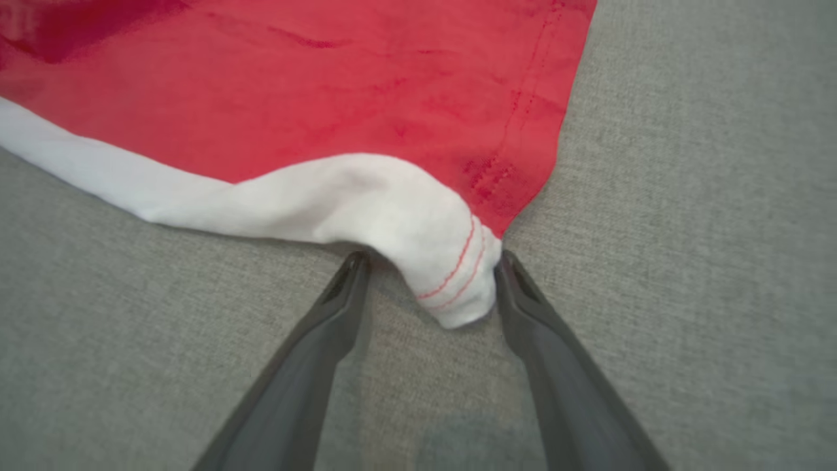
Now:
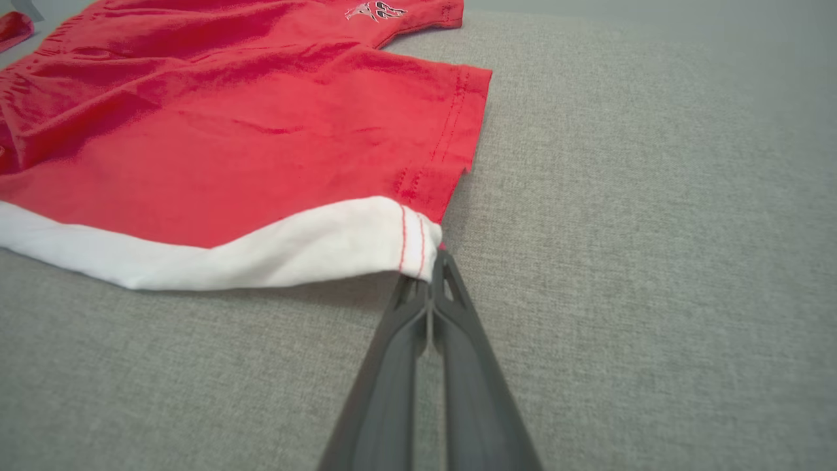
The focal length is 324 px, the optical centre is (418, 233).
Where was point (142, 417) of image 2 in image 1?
[162, 368]
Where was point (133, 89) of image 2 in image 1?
out of view
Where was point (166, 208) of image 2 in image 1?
[192, 130]
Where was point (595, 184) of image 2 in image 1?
[722, 151]
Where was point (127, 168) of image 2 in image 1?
[151, 79]
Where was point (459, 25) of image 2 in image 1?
out of view
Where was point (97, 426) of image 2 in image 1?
[114, 370]
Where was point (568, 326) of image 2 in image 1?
[671, 331]
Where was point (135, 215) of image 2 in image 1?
[158, 136]
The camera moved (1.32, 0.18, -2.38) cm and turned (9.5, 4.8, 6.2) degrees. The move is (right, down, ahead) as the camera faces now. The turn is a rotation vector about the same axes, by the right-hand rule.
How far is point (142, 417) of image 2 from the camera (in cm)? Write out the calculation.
Match in image 1: (162, 368)
Lens distortion: too large to triangulate
Depth by eye ≈ 10.2 cm
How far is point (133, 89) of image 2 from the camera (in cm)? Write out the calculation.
Match in image 1: out of view, so can't triangulate
Depth by eye ≈ 17.3 cm
